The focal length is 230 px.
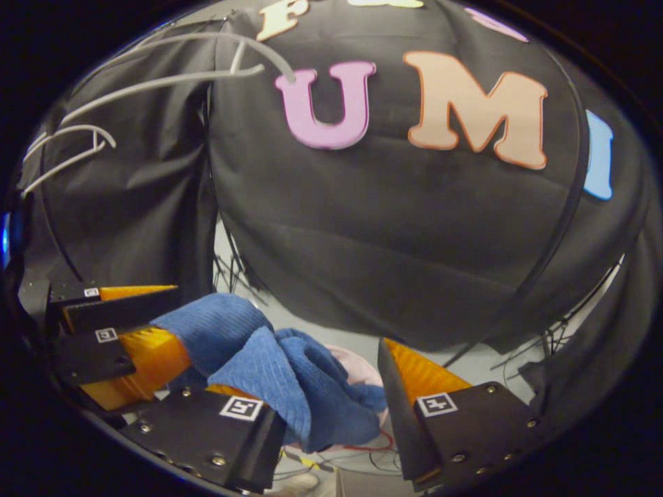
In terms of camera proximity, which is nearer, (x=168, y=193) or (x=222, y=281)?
(x=168, y=193)

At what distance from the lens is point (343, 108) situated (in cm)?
44.0

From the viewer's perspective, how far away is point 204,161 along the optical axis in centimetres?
65.5

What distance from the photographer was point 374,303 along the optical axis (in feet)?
2.37

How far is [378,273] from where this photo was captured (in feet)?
2.13

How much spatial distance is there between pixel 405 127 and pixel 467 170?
0.18 metres

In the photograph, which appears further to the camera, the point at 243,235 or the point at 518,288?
the point at 243,235

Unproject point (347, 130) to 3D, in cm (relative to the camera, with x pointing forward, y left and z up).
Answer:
(47.0, -3.8, 32.8)

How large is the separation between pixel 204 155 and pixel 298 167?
401mm

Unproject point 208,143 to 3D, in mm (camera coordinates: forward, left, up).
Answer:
(642, 460, 447)

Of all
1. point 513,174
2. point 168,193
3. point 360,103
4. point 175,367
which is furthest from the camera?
point 168,193

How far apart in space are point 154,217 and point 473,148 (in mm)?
881

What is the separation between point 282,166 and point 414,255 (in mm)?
473

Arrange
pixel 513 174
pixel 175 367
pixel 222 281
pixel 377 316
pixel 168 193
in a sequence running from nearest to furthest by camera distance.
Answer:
pixel 175 367 < pixel 513 174 < pixel 168 193 < pixel 377 316 < pixel 222 281

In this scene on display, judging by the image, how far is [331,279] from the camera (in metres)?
0.74

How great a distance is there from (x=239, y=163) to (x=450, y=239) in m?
0.69

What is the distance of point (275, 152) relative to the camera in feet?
1.90

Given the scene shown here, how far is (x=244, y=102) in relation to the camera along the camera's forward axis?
522 millimetres

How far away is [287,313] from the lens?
0.96m

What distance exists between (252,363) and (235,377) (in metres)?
0.01

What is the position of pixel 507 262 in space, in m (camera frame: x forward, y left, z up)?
(0.459, -0.475, -0.040)

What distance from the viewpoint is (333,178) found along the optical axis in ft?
1.81
